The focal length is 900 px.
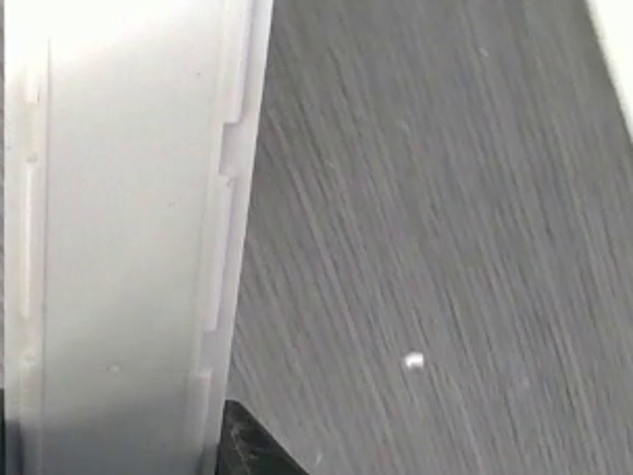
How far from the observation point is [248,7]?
0.100 meters

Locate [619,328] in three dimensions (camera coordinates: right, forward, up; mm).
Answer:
(75, 248, -24)

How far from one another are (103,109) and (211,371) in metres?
0.036

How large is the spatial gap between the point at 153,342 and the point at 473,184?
134 millimetres

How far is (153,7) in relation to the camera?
0.098 metres

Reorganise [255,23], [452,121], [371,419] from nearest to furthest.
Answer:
[255,23]
[452,121]
[371,419]

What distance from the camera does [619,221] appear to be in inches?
9.43

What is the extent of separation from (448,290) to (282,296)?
0.042m

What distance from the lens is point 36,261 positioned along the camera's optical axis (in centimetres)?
10.6

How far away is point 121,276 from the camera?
108mm

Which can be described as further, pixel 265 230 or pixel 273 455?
pixel 265 230

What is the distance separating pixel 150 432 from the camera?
0.116 m

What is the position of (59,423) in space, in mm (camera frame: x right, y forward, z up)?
(-34, 114, -25)

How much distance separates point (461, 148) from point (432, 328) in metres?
0.046

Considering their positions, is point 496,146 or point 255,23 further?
point 496,146

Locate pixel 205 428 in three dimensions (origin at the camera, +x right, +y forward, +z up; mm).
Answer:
(-15, 118, -25)

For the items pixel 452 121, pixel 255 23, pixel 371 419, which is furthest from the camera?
pixel 371 419

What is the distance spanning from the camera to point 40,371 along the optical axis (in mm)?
111

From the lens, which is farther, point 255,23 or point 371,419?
point 371,419

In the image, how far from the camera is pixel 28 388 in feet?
0.365

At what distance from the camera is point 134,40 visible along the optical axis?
98 millimetres

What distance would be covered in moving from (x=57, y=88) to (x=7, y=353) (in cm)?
3.5

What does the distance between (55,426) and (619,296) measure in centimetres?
17.1
